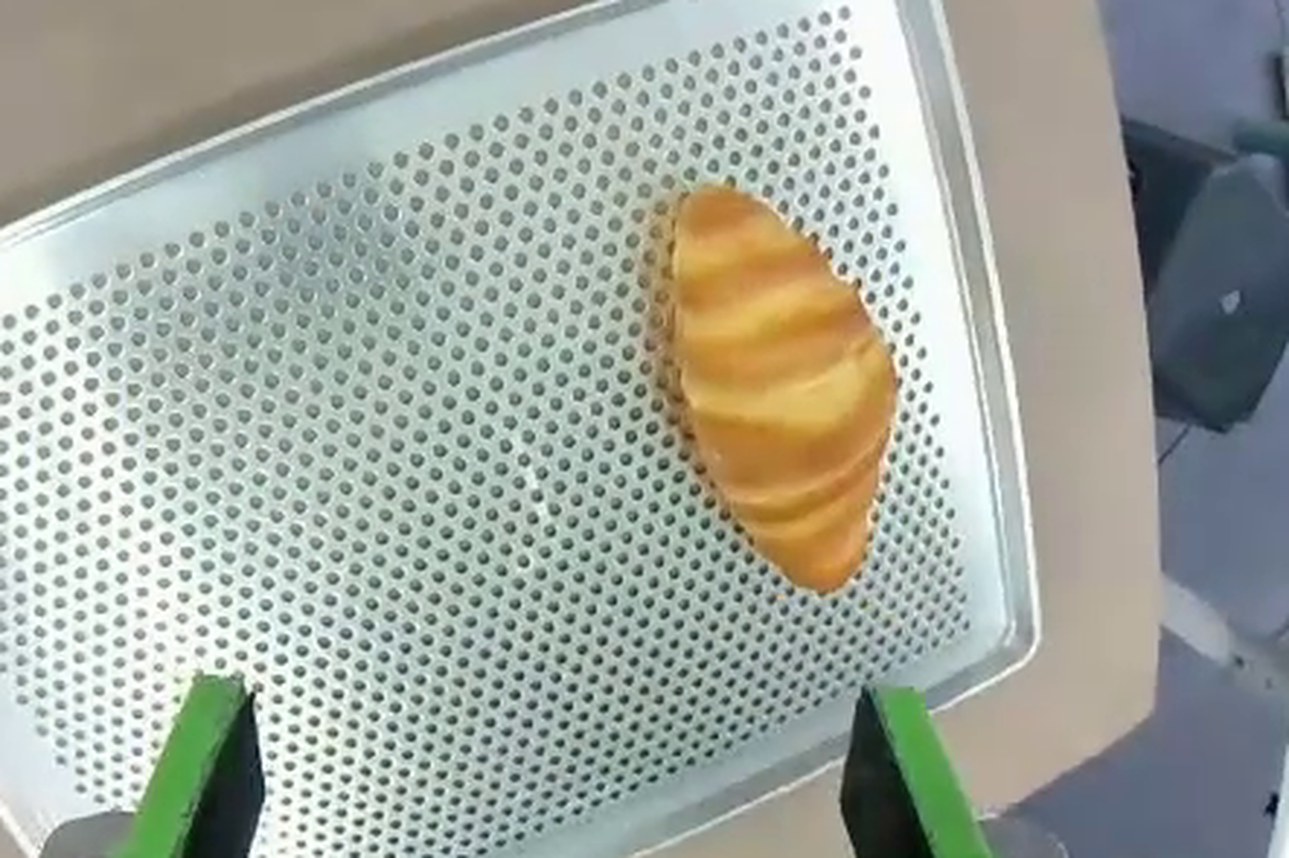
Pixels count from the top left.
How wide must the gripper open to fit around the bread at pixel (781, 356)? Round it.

7 centimetres

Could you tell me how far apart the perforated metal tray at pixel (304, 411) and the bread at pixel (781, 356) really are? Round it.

15 centimetres

